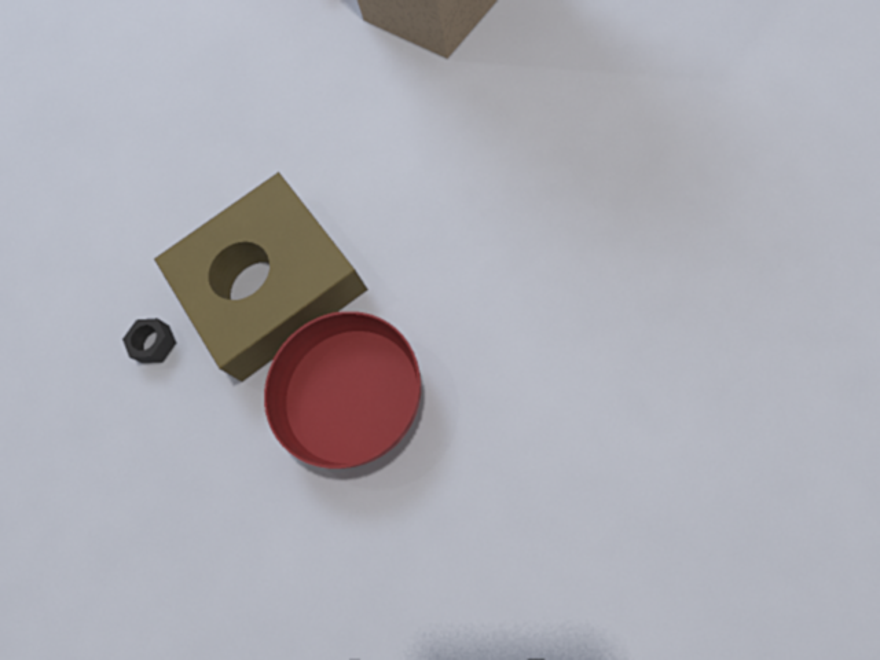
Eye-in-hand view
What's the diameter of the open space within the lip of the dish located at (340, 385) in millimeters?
65
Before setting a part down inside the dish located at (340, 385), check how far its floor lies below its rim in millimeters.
15
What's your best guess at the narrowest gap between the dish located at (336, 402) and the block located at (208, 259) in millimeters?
6
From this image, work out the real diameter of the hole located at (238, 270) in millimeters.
30
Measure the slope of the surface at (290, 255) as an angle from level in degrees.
0
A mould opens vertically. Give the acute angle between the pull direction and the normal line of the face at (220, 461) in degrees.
0
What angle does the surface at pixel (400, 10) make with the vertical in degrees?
0
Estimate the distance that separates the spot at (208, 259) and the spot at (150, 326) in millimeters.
45
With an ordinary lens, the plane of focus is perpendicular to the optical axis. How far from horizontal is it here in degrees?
23
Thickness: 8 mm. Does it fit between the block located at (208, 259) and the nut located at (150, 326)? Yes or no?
yes
